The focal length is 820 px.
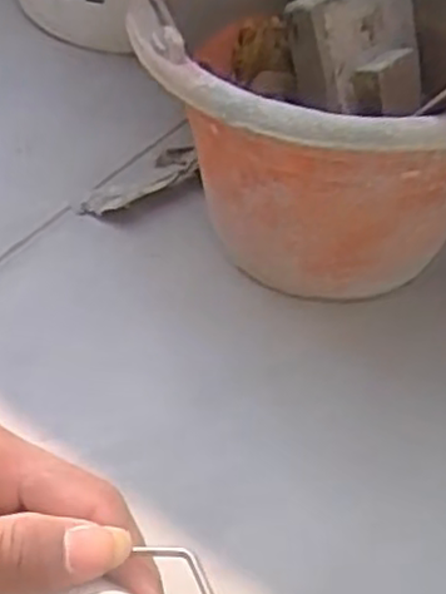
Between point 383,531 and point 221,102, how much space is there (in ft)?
0.767

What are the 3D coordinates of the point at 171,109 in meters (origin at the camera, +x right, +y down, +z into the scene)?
(-0.043, -0.143, 0.680)

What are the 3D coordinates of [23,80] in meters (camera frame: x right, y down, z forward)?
(-0.168, -0.176, 0.714)

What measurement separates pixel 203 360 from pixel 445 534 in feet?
0.591

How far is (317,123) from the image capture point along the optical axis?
15.82 inches

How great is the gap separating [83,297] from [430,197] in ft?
0.745

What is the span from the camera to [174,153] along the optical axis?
649 mm

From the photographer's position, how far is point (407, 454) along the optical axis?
1.542ft

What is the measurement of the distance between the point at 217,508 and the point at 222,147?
19.7 centimetres

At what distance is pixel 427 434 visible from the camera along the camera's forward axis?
0.477 metres

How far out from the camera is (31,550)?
224mm

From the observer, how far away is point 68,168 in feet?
2.043

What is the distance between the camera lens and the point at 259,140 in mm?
447

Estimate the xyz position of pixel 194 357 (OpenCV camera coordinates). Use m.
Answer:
(-0.018, 0.040, 0.526)

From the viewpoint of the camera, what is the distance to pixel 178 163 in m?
0.643

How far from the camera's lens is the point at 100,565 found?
0.236m

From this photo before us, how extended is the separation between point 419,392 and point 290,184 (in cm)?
14.5

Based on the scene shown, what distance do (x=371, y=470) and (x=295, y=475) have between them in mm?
43
